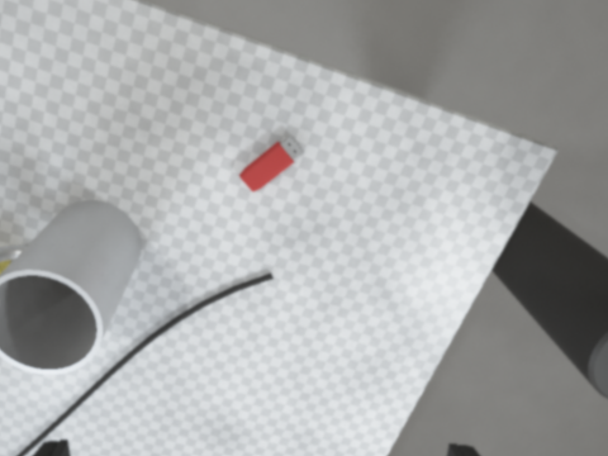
Query: Need depth of pixel <561, 451> from the camera.
Result: That's 171.0 centimeters.
Query: How much is the distance from the plug at <270, 164> to the mug at <44, 305>?
Result: Around 18.0 centimeters, point to point.
Query: How distant is pixel <143, 29> from pixel <136, 247>?
Result: That's roughly 14.7 centimeters.
